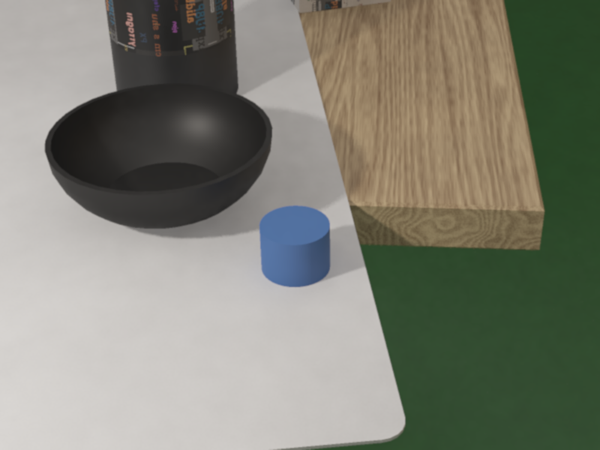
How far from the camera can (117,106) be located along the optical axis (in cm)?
58.3

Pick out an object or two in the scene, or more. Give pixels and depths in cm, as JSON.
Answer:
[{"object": "bowl", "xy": [160, 153], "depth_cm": 58.8}]

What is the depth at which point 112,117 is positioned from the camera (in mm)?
582

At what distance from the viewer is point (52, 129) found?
1.796 feet

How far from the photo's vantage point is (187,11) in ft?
1.979

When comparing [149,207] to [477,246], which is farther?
[477,246]

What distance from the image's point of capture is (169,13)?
601 millimetres

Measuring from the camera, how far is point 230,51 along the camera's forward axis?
640mm

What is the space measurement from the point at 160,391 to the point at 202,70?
0.246m

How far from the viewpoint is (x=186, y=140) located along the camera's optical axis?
590 mm

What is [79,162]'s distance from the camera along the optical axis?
1.845 ft

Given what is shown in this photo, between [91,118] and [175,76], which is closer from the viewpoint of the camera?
[91,118]

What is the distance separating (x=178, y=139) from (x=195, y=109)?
1.9 centimetres

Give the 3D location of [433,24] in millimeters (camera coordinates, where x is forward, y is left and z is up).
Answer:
(749, -93, 141)

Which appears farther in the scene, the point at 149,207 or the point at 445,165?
the point at 445,165

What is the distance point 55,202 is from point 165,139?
71 millimetres

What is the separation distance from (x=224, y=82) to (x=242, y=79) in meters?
0.037

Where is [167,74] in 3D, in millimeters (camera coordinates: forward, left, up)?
(622, 77, 88)
